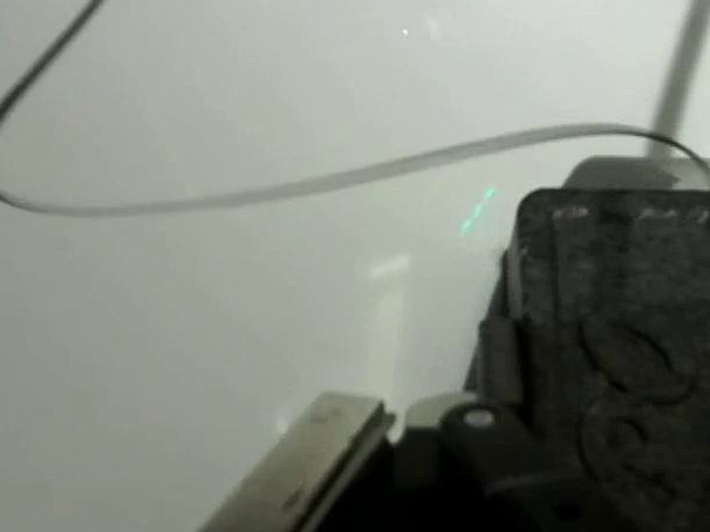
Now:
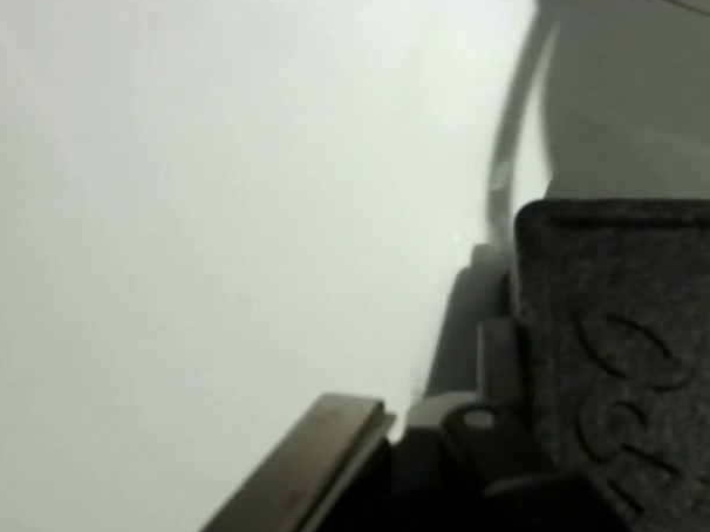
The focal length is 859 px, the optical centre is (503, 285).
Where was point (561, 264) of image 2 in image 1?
moved
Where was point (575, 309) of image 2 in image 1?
moved
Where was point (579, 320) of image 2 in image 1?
moved
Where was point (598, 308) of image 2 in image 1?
moved
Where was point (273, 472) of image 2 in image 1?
on the gripper
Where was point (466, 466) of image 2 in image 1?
on the gripper
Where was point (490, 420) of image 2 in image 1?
on the gripper
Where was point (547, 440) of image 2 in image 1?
on the gripper
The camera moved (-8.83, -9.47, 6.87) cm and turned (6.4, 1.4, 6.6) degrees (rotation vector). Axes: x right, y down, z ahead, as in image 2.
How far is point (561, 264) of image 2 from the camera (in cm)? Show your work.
In image 1: it moved, so can't triangulate
Depth by eye ≈ 16.2 cm
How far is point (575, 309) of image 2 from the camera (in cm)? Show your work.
In image 1: it moved, so can't triangulate
Depth by eye ≈ 15.6 cm
